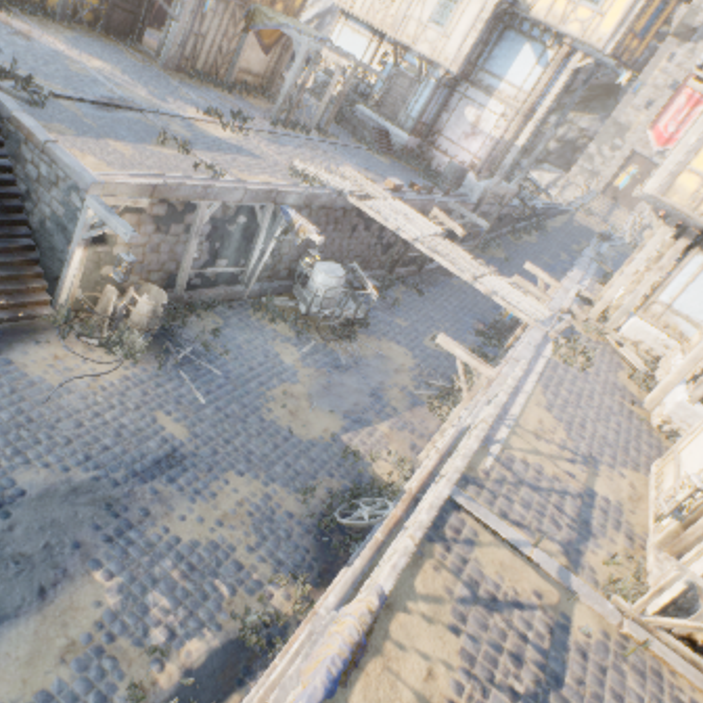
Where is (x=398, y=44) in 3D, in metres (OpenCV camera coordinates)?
(1.75, -13.14, 30.10)

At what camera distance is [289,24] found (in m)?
24.3

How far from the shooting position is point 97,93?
17.7 meters

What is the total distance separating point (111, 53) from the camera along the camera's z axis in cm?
2205

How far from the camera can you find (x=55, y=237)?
13749 mm

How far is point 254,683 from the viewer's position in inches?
379

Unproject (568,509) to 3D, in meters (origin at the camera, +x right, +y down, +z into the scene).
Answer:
(3.46, 2.63, 11.80)

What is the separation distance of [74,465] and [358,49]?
28.9 metres

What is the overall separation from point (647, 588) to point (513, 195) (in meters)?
25.3

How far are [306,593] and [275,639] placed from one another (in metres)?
1.20

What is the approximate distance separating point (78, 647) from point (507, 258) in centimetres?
2978

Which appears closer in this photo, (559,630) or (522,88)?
(559,630)

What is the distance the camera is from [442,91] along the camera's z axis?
3076 centimetres

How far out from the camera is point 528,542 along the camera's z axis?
10.2 m

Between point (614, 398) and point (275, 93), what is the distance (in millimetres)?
18679

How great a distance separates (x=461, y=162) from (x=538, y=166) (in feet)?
119

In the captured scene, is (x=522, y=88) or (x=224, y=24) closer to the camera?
(x=224, y=24)

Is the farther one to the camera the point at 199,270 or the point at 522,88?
the point at 522,88

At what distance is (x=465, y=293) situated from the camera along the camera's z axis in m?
30.7

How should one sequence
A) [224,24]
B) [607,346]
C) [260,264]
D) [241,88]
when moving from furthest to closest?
[241,88] > [224,24] > [607,346] > [260,264]

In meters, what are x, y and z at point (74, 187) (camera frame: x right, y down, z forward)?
(-5.76, -3.41, 13.20)

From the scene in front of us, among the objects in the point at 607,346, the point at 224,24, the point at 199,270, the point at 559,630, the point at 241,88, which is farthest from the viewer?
the point at 241,88

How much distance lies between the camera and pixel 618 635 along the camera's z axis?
9574mm
